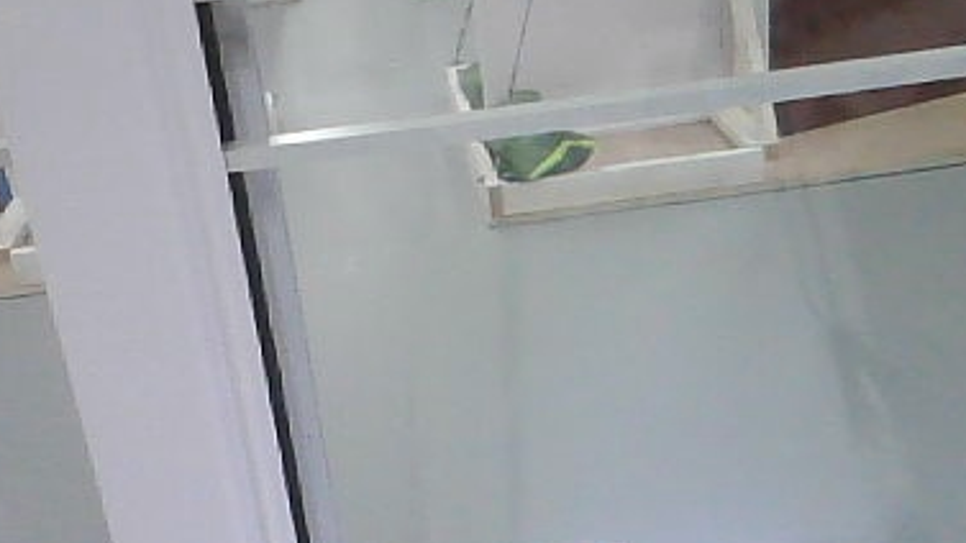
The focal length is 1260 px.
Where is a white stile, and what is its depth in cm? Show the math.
Pixel: (96, 226)
Opposite edges: (38, 251), (232, 202)
Size in pixels = √((232 − 38)² + (251 − 202)²) = 200 px
Physical size ≈ 7.9 cm
Depth = focal length × physical size ÷ size in pixels = 1260 × 7.9 ÷ 200 = 49.8 cm
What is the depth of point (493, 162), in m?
0.514
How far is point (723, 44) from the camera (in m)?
0.497
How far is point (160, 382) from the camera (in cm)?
52.5
